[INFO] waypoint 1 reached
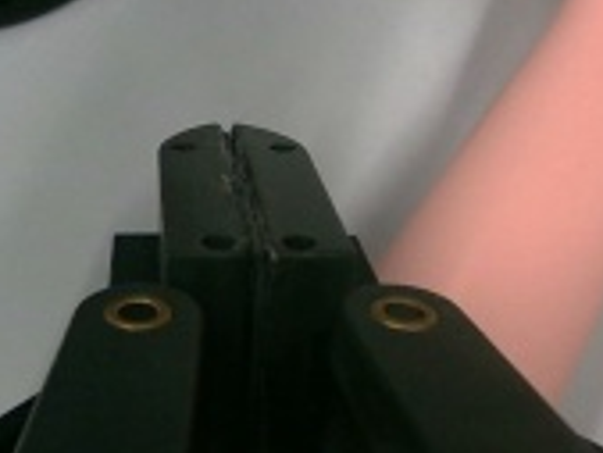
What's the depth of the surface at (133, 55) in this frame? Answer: 12.9 centimeters.
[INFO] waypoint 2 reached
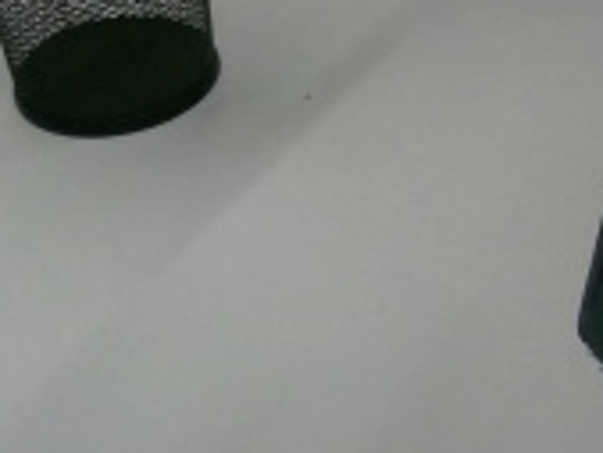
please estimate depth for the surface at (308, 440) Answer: 18.2 centimeters.
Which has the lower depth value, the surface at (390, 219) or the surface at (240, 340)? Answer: The surface at (240, 340).
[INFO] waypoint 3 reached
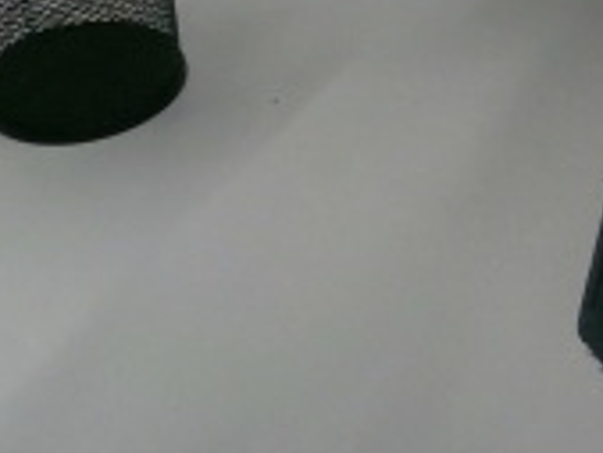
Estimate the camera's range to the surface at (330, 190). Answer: 24.9 centimeters.
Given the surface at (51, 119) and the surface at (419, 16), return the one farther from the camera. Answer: The surface at (419, 16).
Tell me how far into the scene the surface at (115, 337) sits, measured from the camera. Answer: 20.3 centimeters.
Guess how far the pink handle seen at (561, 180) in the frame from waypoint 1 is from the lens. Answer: 9.6 centimeters.
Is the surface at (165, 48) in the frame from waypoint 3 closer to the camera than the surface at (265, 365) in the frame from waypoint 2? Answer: No.
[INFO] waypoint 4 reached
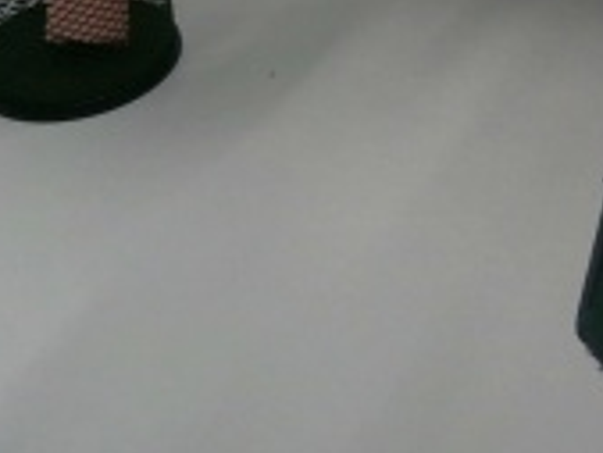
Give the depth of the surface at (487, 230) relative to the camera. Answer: 22.1 centimeters.
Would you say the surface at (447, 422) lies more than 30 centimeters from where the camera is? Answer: No.
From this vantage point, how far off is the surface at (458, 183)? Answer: 23.6 centimeters.
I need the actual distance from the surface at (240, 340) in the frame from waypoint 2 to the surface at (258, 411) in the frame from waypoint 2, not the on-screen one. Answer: 2.3 centimeters.
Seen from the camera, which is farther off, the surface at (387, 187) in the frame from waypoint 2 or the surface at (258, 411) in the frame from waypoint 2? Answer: The surface at (387, 187) in the frame from waypoint 2.
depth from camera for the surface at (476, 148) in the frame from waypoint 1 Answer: 9.7 centimeters.
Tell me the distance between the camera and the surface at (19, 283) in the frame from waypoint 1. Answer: 12.1 centimeters.
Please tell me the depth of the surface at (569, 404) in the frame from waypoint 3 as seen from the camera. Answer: 18.9 centimeters.
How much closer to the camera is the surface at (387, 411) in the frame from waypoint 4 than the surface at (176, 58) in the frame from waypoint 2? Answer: 9.9 centimeters.
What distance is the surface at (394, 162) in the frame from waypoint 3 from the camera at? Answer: 26.1 centimeters.
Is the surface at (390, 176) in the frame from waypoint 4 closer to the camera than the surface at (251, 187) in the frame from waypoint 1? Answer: No.
